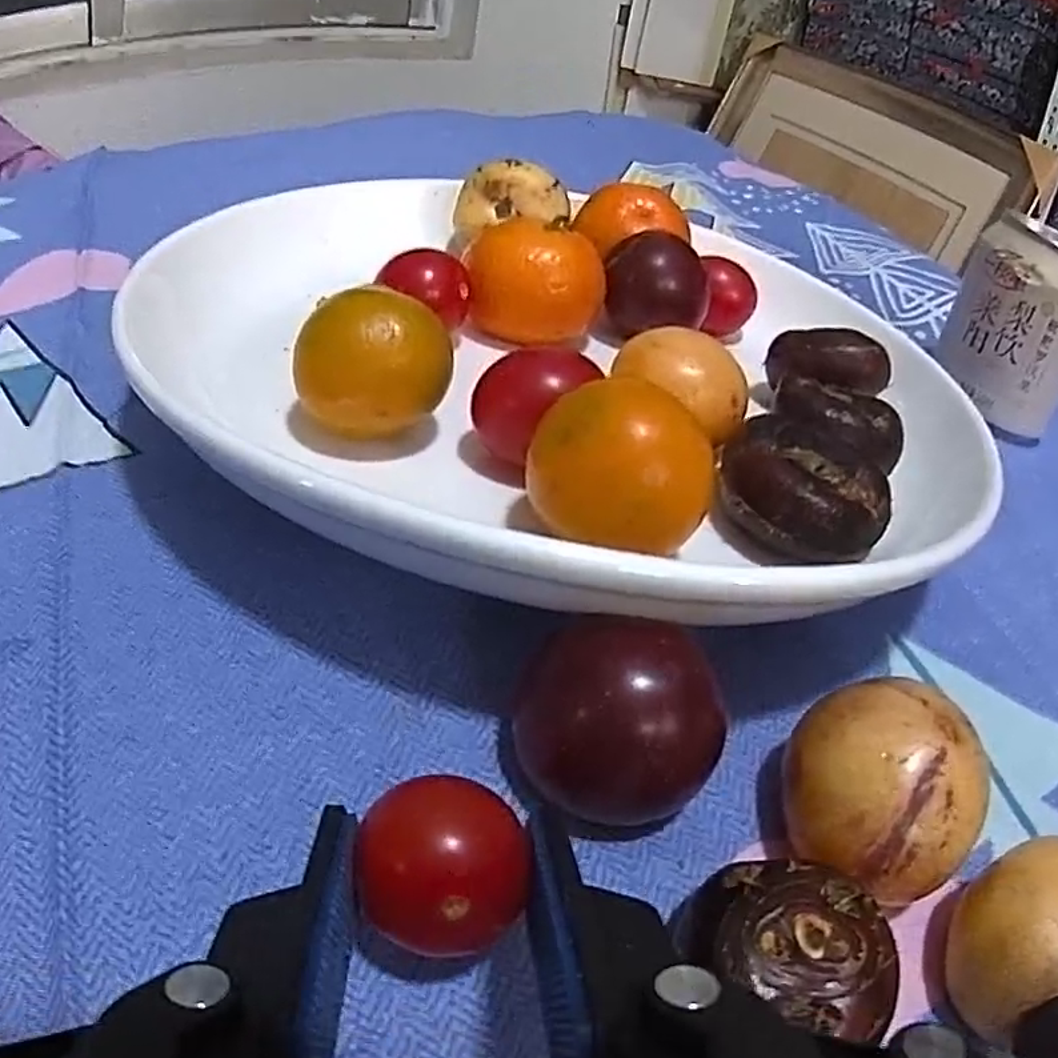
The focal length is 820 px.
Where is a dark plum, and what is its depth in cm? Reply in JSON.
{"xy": [617, 721], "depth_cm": 13.3}
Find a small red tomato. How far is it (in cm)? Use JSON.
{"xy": [443, 865], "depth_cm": 11.0}
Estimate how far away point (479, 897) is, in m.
0.11
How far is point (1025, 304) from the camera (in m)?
0.25
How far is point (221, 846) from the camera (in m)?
0.14
